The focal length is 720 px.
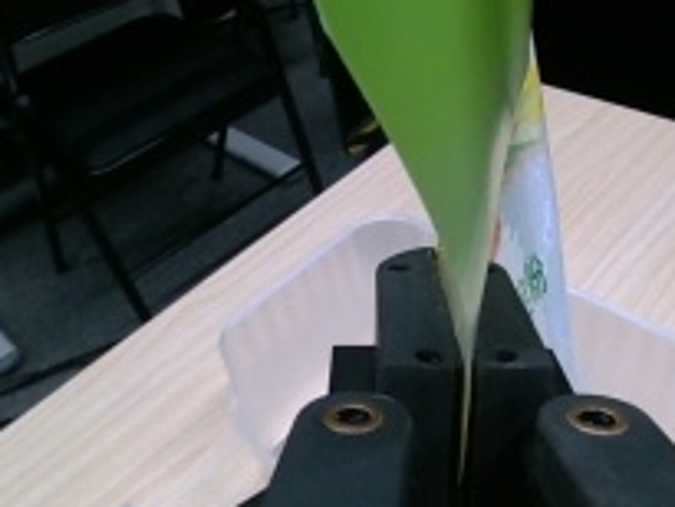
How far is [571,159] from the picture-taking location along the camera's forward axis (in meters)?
0.577

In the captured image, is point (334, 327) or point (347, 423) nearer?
point (347, 423)

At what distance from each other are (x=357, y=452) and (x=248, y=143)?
6.280ft

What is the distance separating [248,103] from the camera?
1285mm

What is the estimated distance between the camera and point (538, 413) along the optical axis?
2.99 inches

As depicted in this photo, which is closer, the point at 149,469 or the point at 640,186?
the point at 149,469

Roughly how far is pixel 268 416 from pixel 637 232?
29.2cm

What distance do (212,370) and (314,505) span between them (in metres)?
0.413

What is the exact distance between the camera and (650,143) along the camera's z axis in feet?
1.884

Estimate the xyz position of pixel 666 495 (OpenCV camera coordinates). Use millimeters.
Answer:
(30, 22, 61)

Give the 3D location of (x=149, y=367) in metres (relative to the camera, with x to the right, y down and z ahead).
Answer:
(-0.123, 0.076, 0.475)

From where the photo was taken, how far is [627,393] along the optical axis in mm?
341

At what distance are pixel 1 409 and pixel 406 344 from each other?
146.9cm

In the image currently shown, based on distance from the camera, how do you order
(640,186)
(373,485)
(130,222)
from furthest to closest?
(130,222) → (640,186) → (373,485)

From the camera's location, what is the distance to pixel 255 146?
193.2cm

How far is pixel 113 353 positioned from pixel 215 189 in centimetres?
136.1

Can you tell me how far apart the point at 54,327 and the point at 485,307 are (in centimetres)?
156.8

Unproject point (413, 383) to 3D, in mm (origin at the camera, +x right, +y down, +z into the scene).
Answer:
(9, 16, 84)

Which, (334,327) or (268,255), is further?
(268,255)

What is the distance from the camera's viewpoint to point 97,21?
5.140 ft

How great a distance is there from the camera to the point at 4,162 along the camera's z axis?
209.6cm

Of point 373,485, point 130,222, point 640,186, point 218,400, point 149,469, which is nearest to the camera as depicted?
point 373,485

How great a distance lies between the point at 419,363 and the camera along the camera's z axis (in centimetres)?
8.4
